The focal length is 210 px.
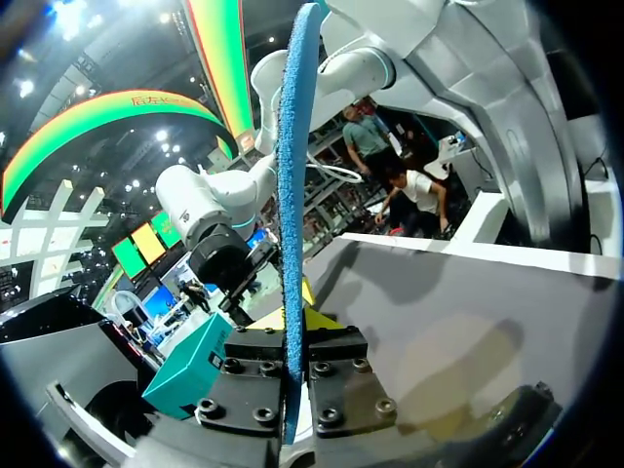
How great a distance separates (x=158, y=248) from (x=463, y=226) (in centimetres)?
729.4

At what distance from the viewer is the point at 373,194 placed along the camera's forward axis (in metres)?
2.67

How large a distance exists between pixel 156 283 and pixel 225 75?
6384 millimetres

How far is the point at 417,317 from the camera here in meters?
0.28

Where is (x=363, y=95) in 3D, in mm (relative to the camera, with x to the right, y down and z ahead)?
(131, -313, 377)

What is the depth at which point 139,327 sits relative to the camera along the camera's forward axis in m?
3.58

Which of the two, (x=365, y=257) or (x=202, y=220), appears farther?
(x=365, y=257)

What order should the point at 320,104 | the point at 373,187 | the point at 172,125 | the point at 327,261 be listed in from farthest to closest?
1. the point at 172,125
2. the point at 373,187
3. the point at 327,261
4. the point at 320,104

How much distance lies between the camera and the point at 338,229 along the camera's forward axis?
2.73 m

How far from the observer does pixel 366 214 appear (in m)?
2.70

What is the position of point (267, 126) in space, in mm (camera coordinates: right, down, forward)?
(-92, -263, 452)

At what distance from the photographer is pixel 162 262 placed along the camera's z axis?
5.55 meters

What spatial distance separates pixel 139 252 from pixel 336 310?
7278 mm

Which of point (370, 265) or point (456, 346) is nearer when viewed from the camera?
point (456, 346)

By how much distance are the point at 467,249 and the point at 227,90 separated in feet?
18.28

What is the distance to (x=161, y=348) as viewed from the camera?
11.586ft

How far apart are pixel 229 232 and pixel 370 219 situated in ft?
8.43

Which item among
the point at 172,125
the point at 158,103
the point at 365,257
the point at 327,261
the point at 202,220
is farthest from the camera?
the point at 172,125

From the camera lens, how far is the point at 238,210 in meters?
0.41

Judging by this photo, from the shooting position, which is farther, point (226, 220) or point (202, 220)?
point (226, 220)

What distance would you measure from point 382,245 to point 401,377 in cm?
45.3

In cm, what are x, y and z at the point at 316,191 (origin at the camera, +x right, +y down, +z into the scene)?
(13.3, -50.1, 243.9)

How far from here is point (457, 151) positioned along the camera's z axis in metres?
0.80
